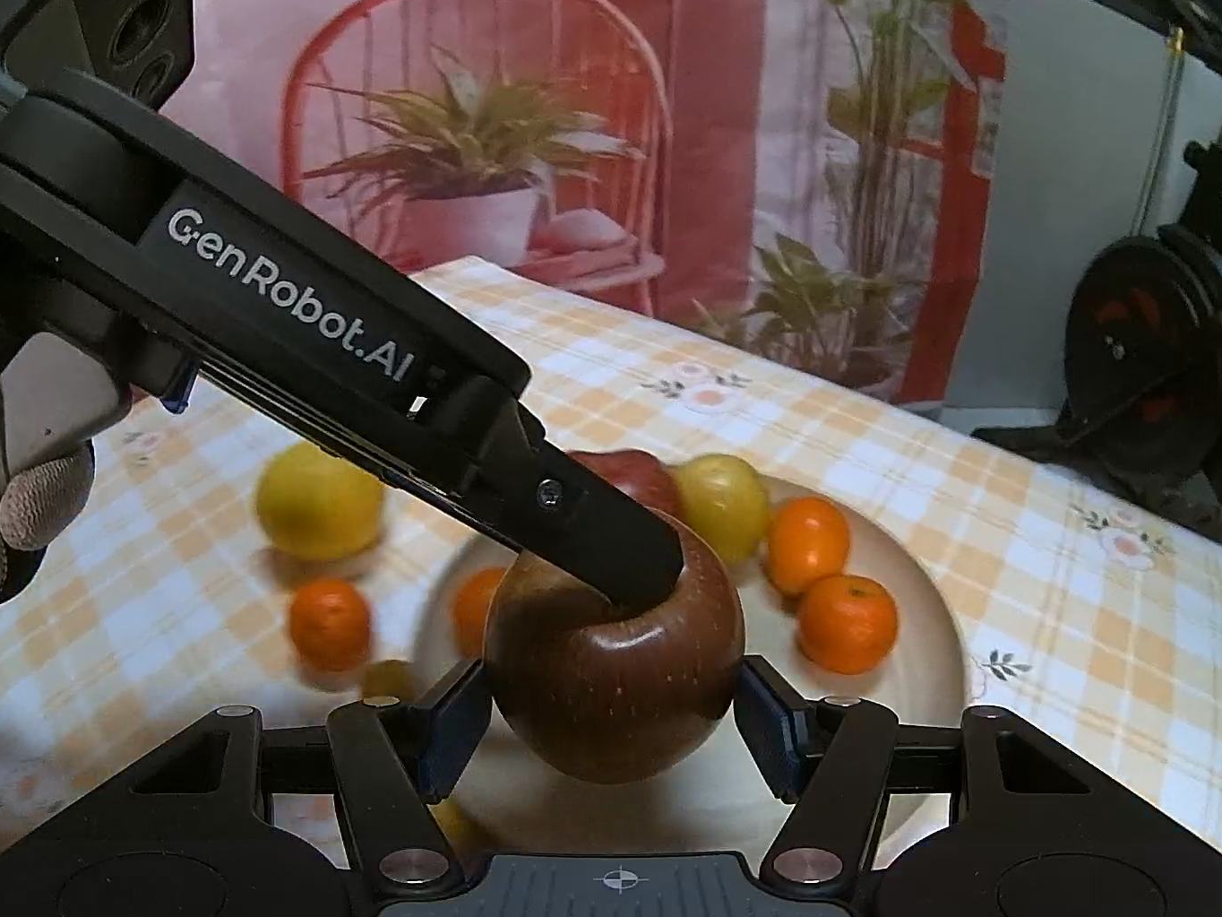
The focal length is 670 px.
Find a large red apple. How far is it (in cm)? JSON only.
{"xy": [610, 697], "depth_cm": 11.8}
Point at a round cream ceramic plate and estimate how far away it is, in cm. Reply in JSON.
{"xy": [710, 802], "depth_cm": 19.8}
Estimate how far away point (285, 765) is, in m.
0.081
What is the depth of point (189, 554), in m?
0.295
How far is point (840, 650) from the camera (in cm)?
22.6
